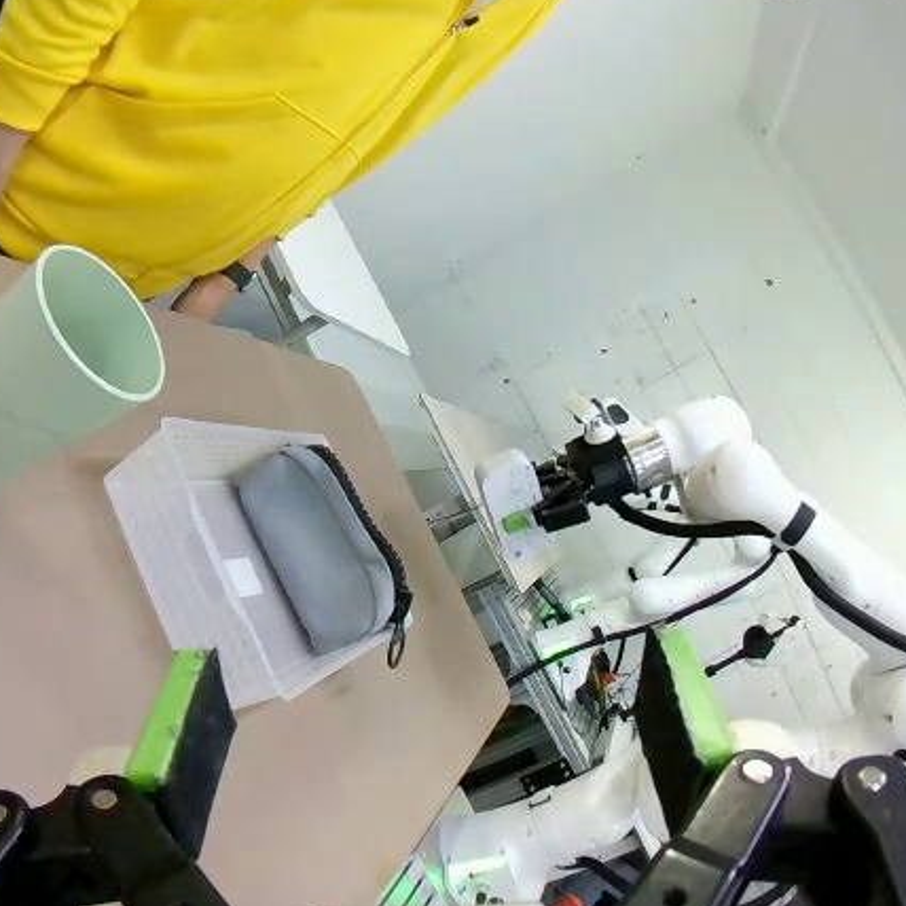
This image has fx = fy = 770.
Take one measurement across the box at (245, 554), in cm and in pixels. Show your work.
Physical span ≈ 22.1 cm
Edge pixels: (203, 425), (291, 696)
Span in the image = √((291 − 203)² + (696 − 425)²) = 285 px
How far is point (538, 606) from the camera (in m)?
2.22
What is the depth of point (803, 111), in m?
2.50
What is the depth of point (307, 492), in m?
0.69
